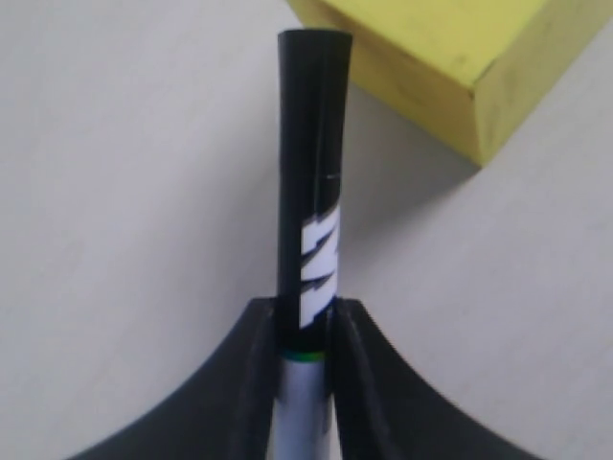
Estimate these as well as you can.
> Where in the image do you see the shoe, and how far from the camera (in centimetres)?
Not in view
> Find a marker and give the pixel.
x=311, y=192
